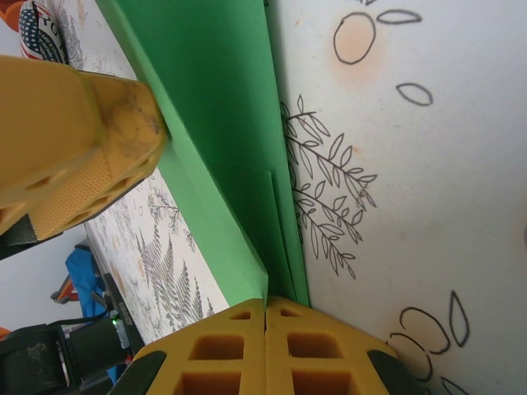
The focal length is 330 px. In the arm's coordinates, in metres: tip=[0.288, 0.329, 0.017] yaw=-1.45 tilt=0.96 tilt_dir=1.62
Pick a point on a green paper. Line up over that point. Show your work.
Green paper: pixel (202, 53)
Going straight down, the gripper lands at: (280, 307)
Error right in the image ≈ -0.022 m
Error up in the image ≈ 0.070 m
Image right, in the arm's axes = (cos(yaw), sin(yaw)) = (cos(-1.45), sin(-1.45)) = (0.121, -0.993)
Image up, in the arm's axes = (-sin(yaw), cos(yaw)) = (0.993, 0.121)
Move = error right × image right + error up × image up = -0.022 × (0.121, -0.993) + 0.070 × (0.993, 0.121) = (0.067, 0.030) m
Goal = tip + move = (0.288, 0.329) + (0.067, 0.030) = (0.355, 0.359) m
Length of the move = √(0.067² + 0.030²) = 0.073 m
Already lined up (within 0.02 m)? 0.073 ≥ 0.02, so no
